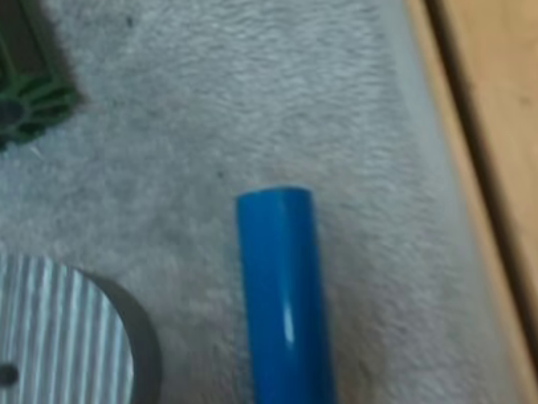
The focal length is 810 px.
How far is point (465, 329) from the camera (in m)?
0.188
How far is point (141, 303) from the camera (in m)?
0.185
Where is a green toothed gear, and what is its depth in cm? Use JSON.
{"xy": [4, 88], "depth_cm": 16.5}
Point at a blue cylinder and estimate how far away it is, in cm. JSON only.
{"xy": [284, 293], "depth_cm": 17.3}
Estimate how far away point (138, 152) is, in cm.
19.1
